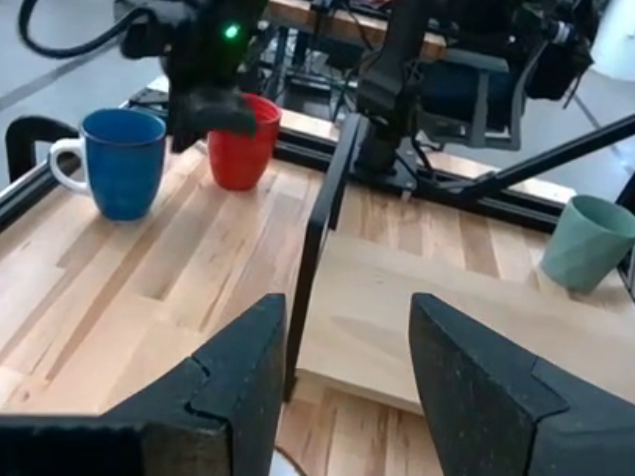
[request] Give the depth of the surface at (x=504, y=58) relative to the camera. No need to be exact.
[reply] 69 inches.
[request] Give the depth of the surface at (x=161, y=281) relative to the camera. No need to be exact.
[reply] 20 inches.
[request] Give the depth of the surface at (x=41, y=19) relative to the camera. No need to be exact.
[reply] 132 inches.
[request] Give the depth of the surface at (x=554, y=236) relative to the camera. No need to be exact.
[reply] 25 inches.
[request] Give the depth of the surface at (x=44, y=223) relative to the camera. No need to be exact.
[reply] 21 inches.
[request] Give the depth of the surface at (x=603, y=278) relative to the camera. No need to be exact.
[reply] 25 inches.
